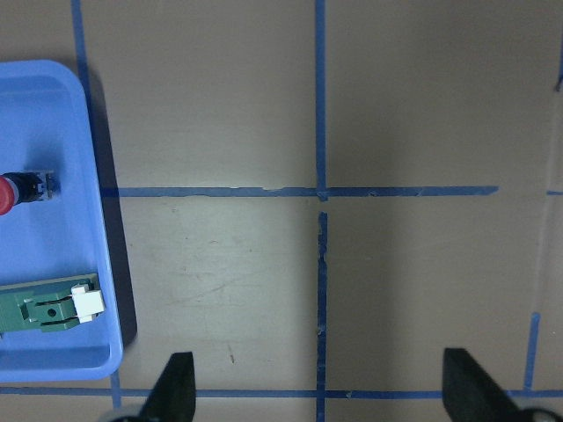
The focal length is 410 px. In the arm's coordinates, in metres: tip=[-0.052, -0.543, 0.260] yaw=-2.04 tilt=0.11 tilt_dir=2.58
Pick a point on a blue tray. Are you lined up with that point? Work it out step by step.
Blue tray: at (51, 239)
Going straight down, the gripper lands at: (298, 212)
Error right in the picture ≈ -0.262 m
Error up in the picture ≈ -0.027 m
Picture right, in the arm's axes = (cos(yaw), sin(yaw)) = (cos(-2.04), sin(-2.04)) = (-0.452, -0.892)
Picture up, in the arm's axes = (-sin(yaw), cos(yaw)) = (0.892, -0.452)
Move = error right × picture right + error up × picture up = -0.262 × (-0.452, -0.892) + (-0.027) × (0.892, -0.452) = (0.094, 0.246) m
Goal = tip + move = (-0.052, -0.543) + (0.094, 0.246) = (0.042, -0.297) m
Length of the move = √(0.094² + 0.246²) = 0.263 m
Lined up (within 0.02 m)? 0.263 ≥ 0.02, so no
